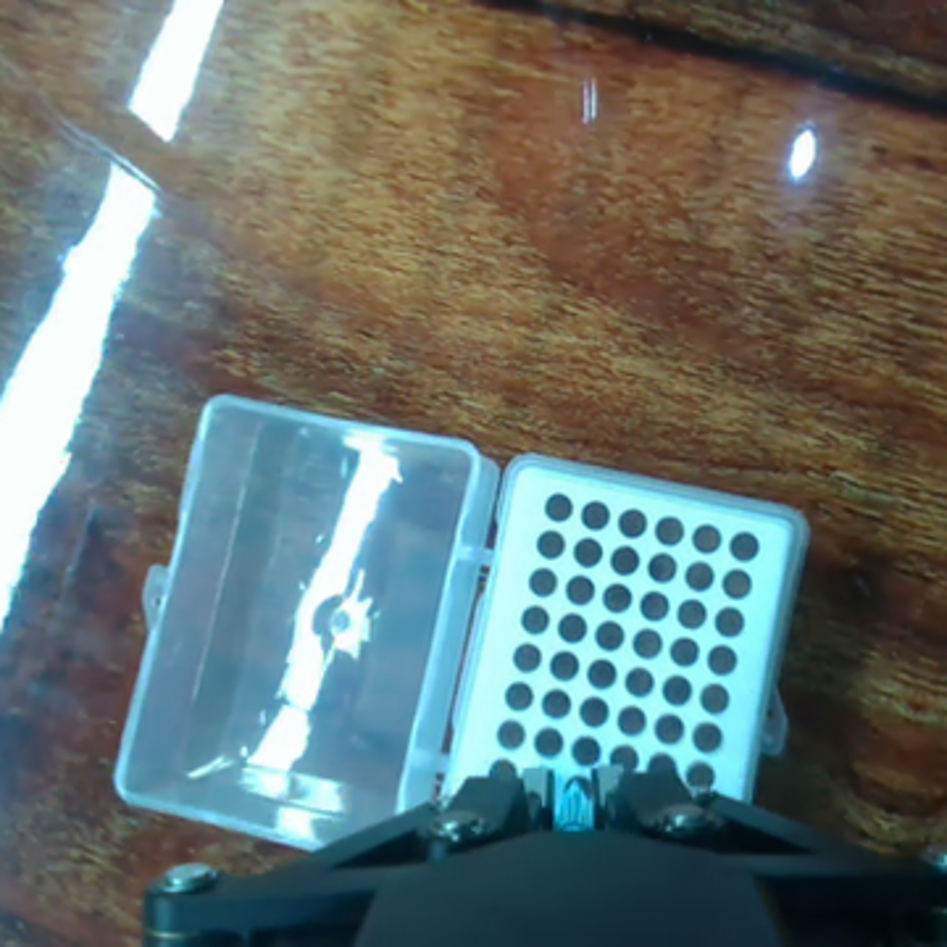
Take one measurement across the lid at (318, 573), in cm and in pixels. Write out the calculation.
Physical span ≈ 13.3 cm
Edge pixels: (267, 834), (349, 421)
Span in the image = √((349 - 267)² + (834 - 421)²) = 421 px
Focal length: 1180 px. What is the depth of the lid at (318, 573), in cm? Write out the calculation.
Depth = focal length × physical span / span in the image = 1180 × 13.3 / 421 = 37.3 cm
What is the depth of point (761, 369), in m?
0.39
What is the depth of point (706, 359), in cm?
38.7
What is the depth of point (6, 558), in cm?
38.7
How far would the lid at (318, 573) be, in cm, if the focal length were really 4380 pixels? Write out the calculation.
Depth = focal length × physical span / span in the image = 4380 × 13.3 / 421 = 138.4 cm
